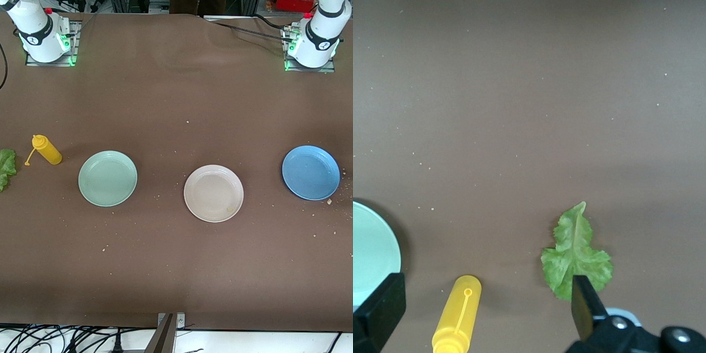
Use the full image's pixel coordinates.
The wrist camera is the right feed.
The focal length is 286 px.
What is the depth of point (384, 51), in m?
0.431
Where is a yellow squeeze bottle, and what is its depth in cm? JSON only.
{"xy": [456, 316], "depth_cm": 37.4}
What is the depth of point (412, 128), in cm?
45.0
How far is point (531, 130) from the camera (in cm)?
44.8
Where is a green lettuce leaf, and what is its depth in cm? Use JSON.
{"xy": [575, 253], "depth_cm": 46.7}
